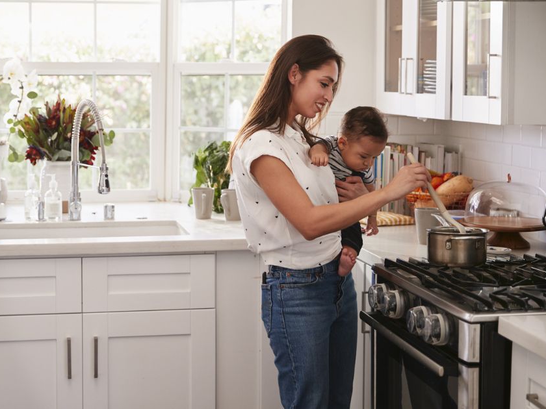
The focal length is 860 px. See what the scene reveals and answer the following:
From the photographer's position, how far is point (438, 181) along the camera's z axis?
11.8ft

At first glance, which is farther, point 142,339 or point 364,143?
point 142,339

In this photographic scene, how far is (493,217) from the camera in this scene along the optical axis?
3013 mm

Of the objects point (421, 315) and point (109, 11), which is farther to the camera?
point (109, 11)

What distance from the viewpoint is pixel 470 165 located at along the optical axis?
3736mm

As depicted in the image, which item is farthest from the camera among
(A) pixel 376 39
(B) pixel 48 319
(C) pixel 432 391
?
(A) pixel 376 39

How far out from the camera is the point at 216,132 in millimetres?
4288

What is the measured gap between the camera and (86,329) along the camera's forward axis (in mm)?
3179

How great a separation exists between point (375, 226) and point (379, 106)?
1.12 metres

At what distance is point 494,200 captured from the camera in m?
3.05

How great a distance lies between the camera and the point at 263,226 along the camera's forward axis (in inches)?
90.0

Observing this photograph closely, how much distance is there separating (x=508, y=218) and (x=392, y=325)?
80 centimetres

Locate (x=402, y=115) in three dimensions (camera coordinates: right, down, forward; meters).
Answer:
(0.58, -0.40, 3.83)

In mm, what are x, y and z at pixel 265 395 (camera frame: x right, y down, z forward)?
(-29, 746, 3342)

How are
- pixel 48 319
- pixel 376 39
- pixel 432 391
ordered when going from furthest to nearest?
pixel 376 39
pixel 48 319
pixel 432 391

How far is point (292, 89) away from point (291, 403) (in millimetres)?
850

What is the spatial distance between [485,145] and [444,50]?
0.66 m

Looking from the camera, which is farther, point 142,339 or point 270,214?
point 142,339

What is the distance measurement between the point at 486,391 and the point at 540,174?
1.34 metres

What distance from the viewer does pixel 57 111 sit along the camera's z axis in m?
3.81

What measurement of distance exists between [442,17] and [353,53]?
86 cm

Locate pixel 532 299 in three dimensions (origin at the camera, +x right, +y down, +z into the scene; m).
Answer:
(0.62, 0.23, 2.06)

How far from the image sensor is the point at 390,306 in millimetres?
2445
